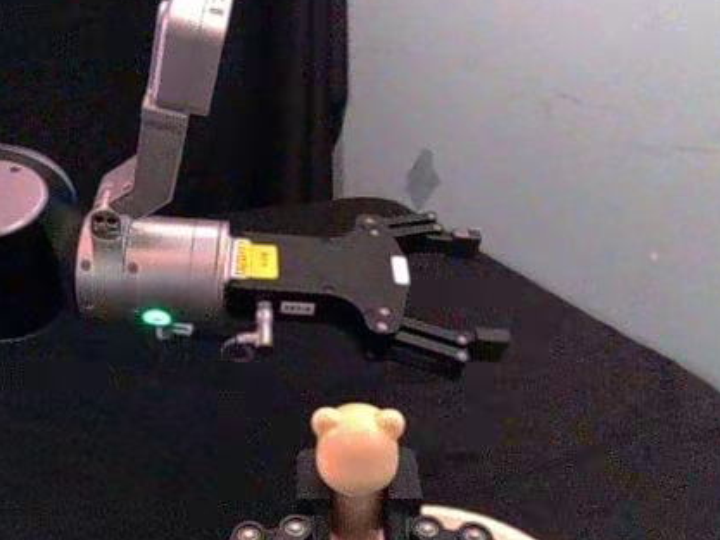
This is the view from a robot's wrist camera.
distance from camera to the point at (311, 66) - 93.6 cm.
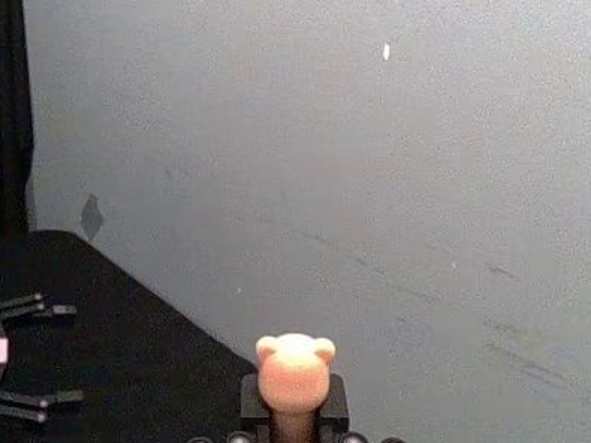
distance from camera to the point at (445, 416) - 50.4 cm.
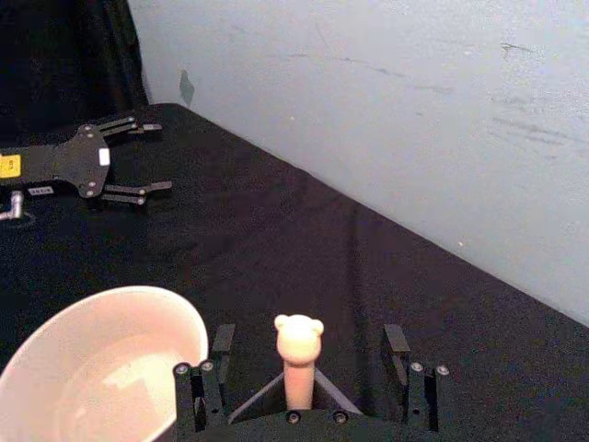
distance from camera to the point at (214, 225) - 47.4 cm.
